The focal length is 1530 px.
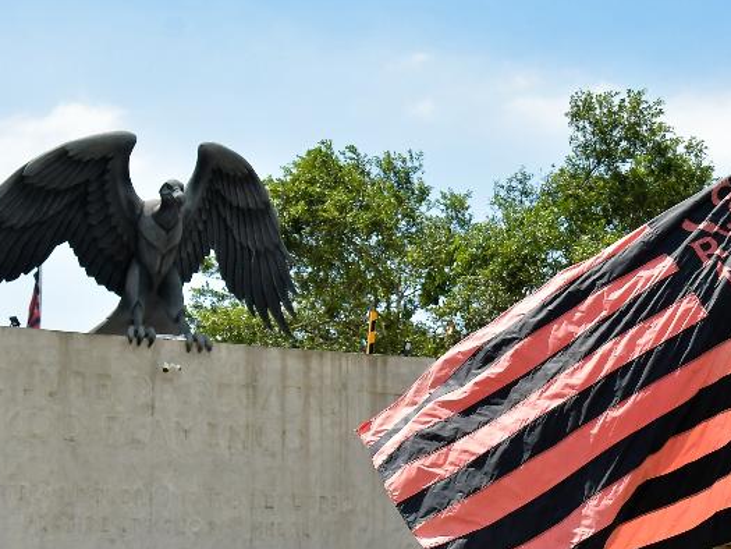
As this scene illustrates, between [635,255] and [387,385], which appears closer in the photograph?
[635,255]

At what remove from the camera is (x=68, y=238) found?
17225 millimetres

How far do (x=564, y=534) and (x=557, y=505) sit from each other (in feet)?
0.57

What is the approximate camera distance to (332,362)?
60.4ft

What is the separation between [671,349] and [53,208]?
382 inches

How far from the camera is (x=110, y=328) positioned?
1726 cm

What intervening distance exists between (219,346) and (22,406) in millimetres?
2428

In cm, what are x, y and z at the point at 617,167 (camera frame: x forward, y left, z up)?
(4038, -665, 281)

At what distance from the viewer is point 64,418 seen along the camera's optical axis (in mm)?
16388

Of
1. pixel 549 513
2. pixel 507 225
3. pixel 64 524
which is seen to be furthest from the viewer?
pixel 507 225

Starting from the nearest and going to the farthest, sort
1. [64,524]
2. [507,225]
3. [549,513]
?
1. [549,513]
2. [64,524]
3. [507,225]

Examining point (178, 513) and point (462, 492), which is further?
point (178, 513)

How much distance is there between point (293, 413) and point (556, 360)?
9193mm

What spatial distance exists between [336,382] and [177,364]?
7.01ft

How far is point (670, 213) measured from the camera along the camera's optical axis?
30.9 ft

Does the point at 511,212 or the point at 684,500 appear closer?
the point at 684,500

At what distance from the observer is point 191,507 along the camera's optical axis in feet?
55.9

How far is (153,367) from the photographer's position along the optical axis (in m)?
17.0

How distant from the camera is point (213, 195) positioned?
60.0 ft

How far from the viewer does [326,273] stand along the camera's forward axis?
1591 inches

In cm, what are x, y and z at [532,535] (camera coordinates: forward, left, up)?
(867, -95, -148)

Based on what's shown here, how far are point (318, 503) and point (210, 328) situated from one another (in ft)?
73.1

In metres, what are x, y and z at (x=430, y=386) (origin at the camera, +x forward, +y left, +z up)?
(9.22, -0.39, -0.67)
